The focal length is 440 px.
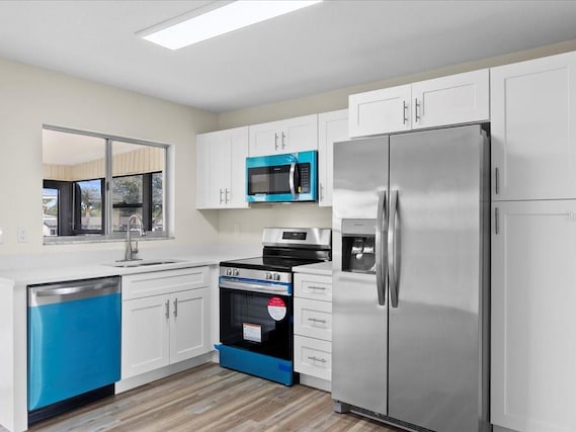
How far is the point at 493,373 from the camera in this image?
8.15ft

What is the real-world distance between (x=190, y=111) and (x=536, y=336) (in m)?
3.64

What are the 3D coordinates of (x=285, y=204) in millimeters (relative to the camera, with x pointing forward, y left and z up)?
(4246, 19, 108)

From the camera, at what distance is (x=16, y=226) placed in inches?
126

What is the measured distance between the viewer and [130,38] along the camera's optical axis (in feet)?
9.21

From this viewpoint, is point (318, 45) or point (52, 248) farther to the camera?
point (52, 248)

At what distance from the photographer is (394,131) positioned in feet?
9.32

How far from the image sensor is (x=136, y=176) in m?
4.20

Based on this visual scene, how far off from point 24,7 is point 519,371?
3362 mm

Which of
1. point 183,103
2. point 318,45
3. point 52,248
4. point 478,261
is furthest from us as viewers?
point 183,103

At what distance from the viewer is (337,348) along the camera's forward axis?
292cm

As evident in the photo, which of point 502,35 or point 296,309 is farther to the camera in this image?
point 296,309

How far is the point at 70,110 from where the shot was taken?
3.53 metres

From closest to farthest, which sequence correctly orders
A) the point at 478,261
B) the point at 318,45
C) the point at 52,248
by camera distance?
1. the point at 478,261
2. the point at 318,45
3. the point at 52,248

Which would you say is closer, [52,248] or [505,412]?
[505,412]

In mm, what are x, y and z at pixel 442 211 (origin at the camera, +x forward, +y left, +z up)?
(2479, -879, 23)

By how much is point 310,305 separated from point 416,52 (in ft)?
6.41

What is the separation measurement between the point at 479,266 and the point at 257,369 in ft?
6.55

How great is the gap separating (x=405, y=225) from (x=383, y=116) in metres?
0.77

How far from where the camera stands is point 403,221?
262cm

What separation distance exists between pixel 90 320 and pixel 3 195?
1.09m

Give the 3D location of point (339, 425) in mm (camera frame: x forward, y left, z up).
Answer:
(2783, -328, -1332)

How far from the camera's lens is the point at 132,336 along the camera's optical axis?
10.8ft
